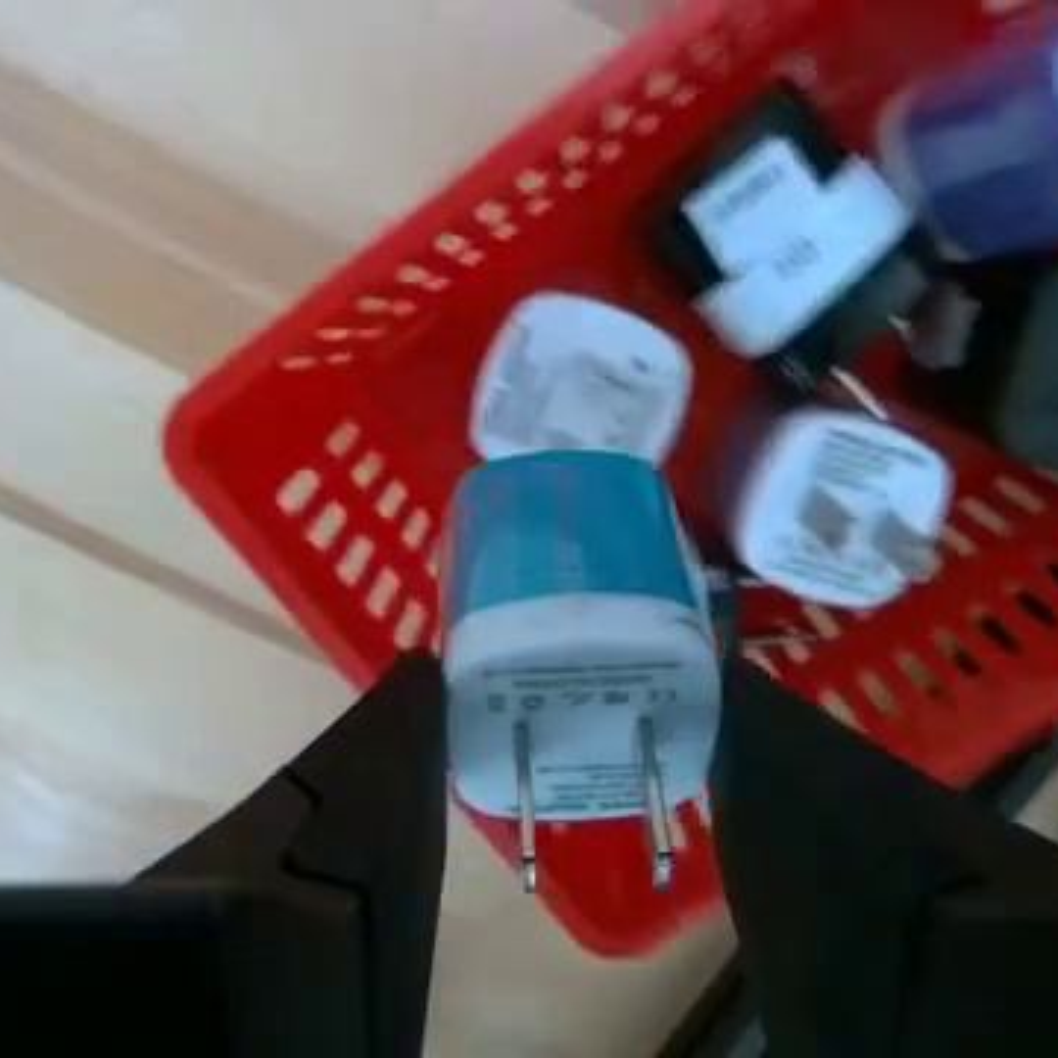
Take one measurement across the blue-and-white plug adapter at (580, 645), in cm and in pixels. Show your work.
Real span ≈ 4.2 cm
Endpoints: (572, 455), (588, 819)
Apparent span = √((588 - 572)² + (819 - 455)²) = 364 px
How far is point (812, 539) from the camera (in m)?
0.153
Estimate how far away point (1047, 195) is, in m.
0.131
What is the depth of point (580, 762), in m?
0.102
